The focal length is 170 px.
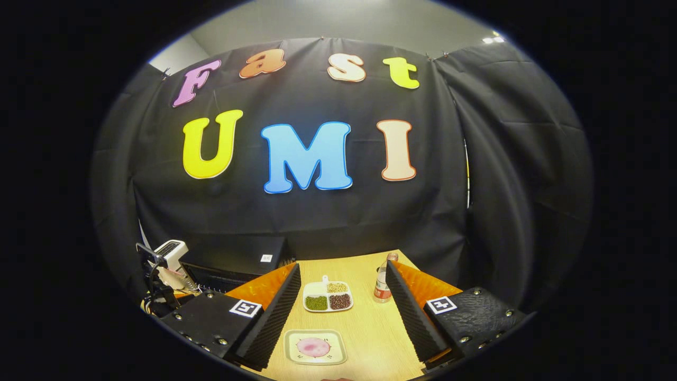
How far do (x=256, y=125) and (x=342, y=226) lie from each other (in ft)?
1.86

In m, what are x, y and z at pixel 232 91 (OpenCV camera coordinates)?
(-0.459, -0.502, 0.492)

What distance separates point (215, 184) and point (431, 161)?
0.95 metres

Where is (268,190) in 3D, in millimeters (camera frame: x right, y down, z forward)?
(-264, -18, 598)

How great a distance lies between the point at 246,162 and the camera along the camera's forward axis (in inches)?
22.43

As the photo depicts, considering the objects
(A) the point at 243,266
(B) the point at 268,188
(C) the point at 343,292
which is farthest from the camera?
(B) the point at 268,188

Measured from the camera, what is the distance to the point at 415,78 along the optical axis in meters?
0.62

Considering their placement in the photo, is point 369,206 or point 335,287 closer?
point 335,287

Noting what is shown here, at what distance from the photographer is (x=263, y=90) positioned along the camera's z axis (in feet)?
1.71

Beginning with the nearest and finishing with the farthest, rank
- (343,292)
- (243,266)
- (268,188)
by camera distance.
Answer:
1. (243,266)
2. (343,292)
3. (268,188)

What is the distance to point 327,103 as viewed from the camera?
0.58 m

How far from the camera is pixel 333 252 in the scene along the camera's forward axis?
2.284 ft

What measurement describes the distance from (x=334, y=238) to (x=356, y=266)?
0.16 meters

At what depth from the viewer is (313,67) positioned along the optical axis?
0.54m

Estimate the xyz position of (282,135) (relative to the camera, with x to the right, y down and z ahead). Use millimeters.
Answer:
(-207, -247, 568)

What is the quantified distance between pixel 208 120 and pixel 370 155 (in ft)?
2.36

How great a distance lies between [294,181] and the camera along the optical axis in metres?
0.61

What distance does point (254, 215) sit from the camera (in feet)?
2.00

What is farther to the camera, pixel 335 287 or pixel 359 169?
pixel 359 169

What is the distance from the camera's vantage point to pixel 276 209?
62.1cm

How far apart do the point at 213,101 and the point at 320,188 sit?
66.6 centimetres

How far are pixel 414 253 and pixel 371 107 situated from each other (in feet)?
2.60

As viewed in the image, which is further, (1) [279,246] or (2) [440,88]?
(2) [440,88]
